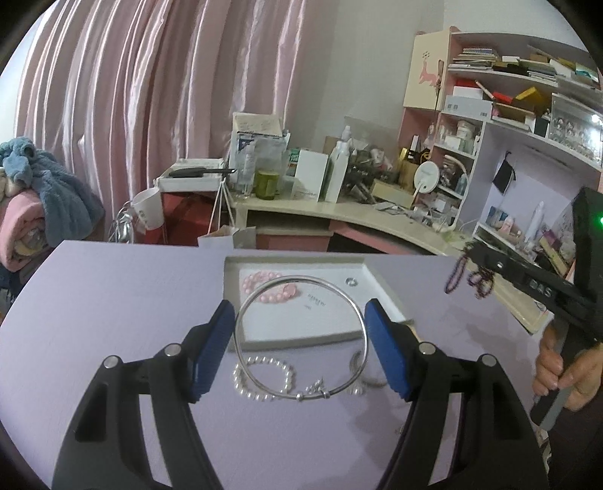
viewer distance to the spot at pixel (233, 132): 77 cm
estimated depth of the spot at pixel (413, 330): 36 cm
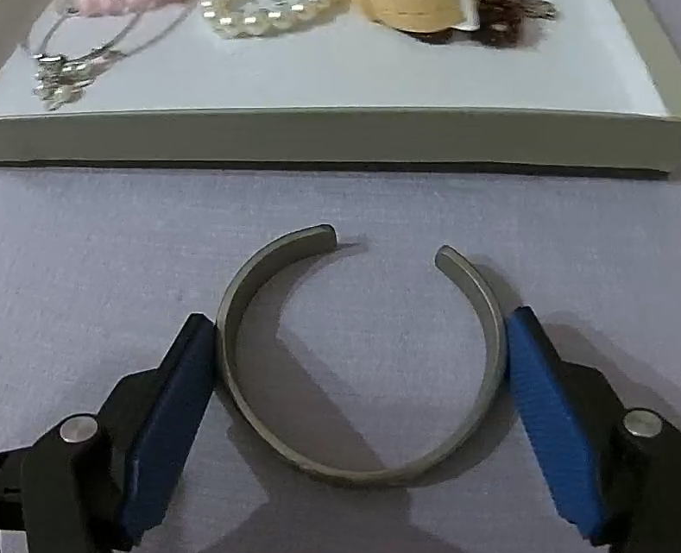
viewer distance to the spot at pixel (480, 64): 17 cm
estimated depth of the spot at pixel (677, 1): 20 cm
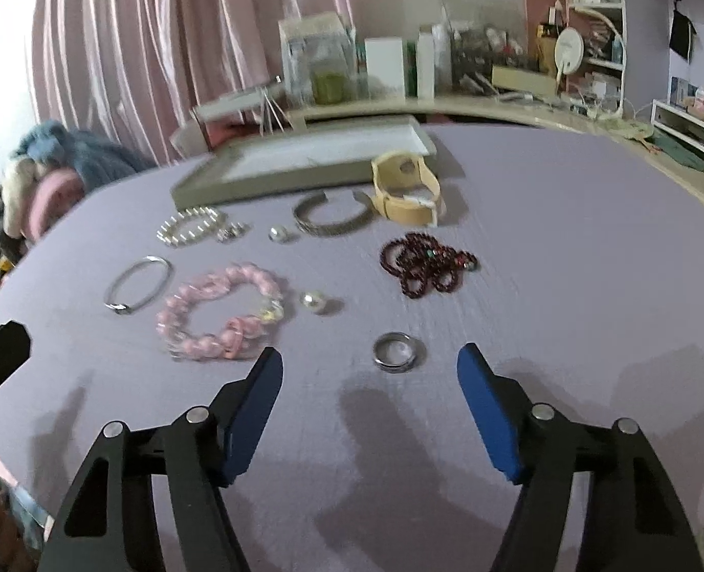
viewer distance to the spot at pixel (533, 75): 71 cm
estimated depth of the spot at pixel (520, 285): 17 cm
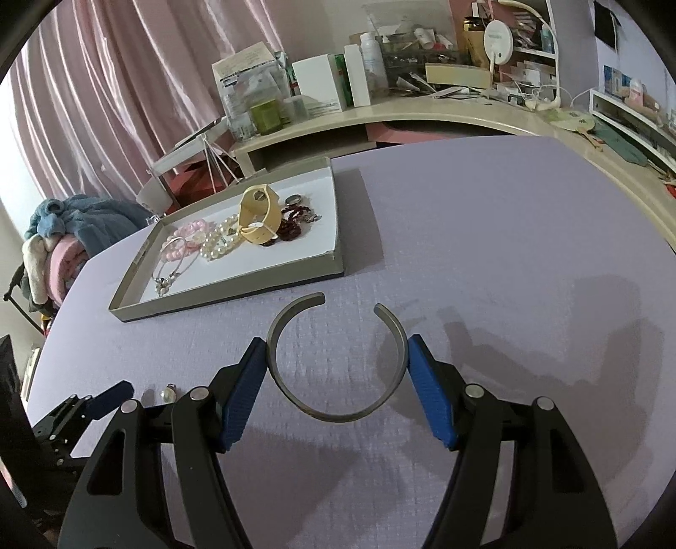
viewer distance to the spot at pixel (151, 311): 23 cm
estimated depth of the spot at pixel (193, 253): 29 cm
